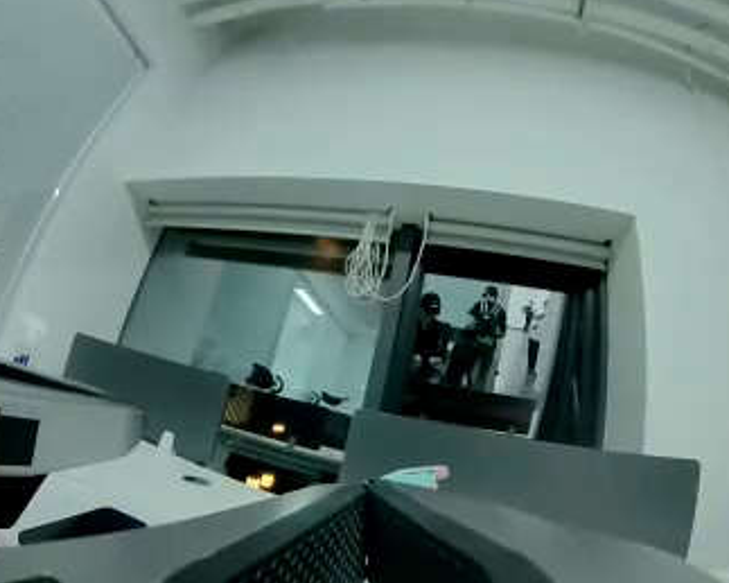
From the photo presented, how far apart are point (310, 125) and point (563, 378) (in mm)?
1443

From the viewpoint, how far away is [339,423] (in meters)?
1.563

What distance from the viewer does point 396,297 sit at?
119.9cm

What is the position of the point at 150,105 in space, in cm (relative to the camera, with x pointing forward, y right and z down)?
(150.7, -110.8, -98.3)

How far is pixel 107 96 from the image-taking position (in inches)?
50.47

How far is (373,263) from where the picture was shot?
48.35 inches

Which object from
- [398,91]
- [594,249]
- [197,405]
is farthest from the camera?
[398,91]

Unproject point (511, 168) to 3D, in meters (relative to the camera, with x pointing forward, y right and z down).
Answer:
(1.096, 0.501, -0.428)

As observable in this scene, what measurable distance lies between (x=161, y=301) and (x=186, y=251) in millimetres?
315

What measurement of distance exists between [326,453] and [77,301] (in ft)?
4.489

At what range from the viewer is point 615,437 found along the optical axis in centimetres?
84.0

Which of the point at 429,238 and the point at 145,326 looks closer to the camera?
the point at 429,238

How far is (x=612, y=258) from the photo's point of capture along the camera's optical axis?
42.42 inches

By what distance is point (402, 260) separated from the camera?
1.282 m

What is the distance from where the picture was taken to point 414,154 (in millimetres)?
1186

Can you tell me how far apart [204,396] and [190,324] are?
1.068m

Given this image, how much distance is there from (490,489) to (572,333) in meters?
0.850

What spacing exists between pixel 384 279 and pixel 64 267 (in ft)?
4.583

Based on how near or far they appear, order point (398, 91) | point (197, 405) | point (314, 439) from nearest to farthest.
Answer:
1. point (197, 405)
2. point (398, 91)
3. point (314, 439)

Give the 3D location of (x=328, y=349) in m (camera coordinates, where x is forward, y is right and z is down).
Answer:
(1.640, -0.177, 0.280)

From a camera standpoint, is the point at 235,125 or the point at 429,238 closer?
the point at 429,238

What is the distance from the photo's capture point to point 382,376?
3.682ft

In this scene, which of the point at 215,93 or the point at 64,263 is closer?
the point at 64,263
